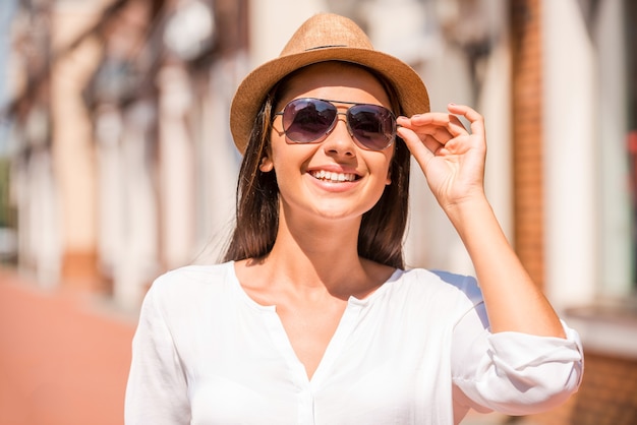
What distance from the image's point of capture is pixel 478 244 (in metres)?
1.83

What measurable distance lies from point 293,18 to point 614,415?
4.80 metres

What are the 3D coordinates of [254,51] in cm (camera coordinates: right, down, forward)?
(-66, -168, 827)

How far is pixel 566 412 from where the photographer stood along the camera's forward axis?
5.07m

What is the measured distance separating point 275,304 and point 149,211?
489 inches

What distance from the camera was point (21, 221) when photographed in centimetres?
2589

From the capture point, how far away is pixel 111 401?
6.65m

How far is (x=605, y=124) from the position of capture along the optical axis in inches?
201

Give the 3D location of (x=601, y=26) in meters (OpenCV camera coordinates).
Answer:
(1.81, -1.18, 5.06)

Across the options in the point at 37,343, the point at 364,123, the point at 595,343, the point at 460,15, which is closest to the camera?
the point at 364,123

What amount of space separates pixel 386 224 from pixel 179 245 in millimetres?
10154

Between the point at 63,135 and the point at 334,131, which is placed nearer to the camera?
the point at 334,131

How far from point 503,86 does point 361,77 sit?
358cm

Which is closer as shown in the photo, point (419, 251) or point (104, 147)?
point (419, 251)

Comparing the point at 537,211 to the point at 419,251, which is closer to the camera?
the point at 537,211

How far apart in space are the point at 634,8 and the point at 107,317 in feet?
31.4

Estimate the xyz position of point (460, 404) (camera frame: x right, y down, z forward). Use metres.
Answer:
(0.35, 0.47, 1.96)

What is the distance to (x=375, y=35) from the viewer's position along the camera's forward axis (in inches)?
278

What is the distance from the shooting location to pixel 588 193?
503 cm

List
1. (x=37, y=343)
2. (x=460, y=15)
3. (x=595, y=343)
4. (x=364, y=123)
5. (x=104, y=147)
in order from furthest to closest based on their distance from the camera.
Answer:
(x=104, y=147)
(x=37, y=343)
(x=460, y=15)
(x=595, y=343)
(x=364, y=123)

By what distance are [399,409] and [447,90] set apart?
4379mm

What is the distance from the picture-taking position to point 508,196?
5453mm

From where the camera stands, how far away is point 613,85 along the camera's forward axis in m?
5.07
